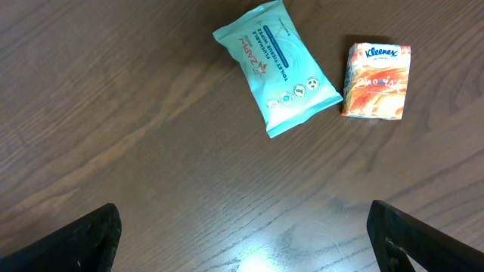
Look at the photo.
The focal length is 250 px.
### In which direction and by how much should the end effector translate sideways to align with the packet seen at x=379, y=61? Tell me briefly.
Should be 5 inches to the right.

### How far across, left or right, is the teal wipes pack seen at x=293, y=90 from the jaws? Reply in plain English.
Roughly 2 inches to the right for the teal wipes pack seen at x=293, y=90.

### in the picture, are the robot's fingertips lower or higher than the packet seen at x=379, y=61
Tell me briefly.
In the picture, the robot's fingertips appear lower than the packet seen at x=379, y=61.

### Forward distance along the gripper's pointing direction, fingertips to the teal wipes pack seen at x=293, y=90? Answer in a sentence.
It's 7 inches.

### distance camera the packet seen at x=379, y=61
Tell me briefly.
About 9 inches from the camera.

